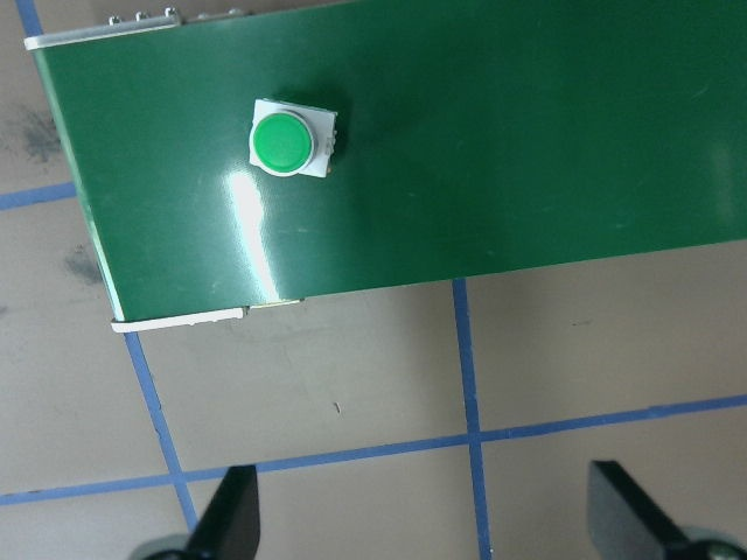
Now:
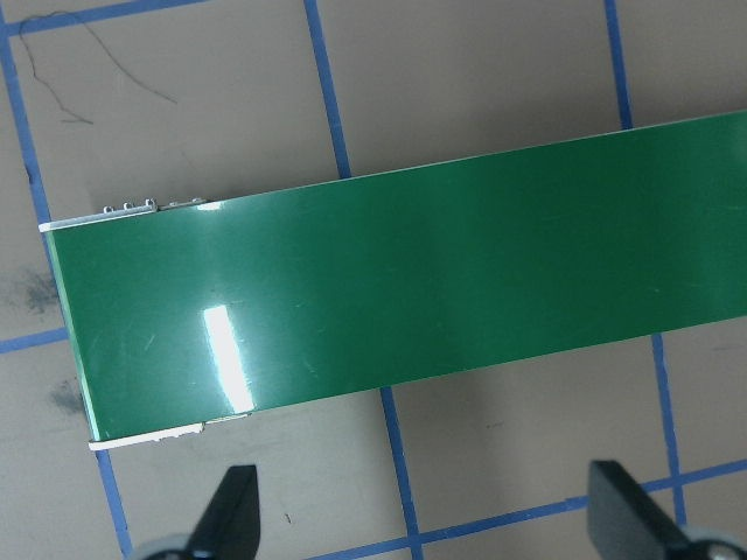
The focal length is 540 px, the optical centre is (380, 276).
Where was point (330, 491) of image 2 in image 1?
[385, 383]
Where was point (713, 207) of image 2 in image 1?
out of view
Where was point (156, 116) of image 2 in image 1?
out of view
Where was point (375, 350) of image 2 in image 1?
[461, 230]
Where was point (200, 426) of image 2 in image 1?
[239, 311]
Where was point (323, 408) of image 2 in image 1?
[382, 293]
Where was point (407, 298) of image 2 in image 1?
[510, 163]
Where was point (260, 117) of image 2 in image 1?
out of view
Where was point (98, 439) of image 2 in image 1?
[122, 319]
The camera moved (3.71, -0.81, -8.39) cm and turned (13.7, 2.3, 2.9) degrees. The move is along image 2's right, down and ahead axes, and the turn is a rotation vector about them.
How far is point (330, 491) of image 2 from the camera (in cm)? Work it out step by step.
Same point in image 1: (385, 383)
Lens distortion: small
With the camera's turn undone = (385, 383) rotated by (-13.7, -2.3, -2.9) degrees = (372, 527)
Parallax in x = 372 − 330 = 42 px
Pixels from centre = 372 − 380 = -8 px
Depth = (focal length × move right − pixels from centre × move ahead) / parallax = (540 × 3.71 − (-8) × (-8.39)) / 42 = (2003.4 − 67.12) / 42 = 1936.28 / 42 = 46.1 cm
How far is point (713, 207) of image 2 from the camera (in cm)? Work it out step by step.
Same point in image 1: out of view, so can't triangulate
Estimated depth ≈ 39.6 cm
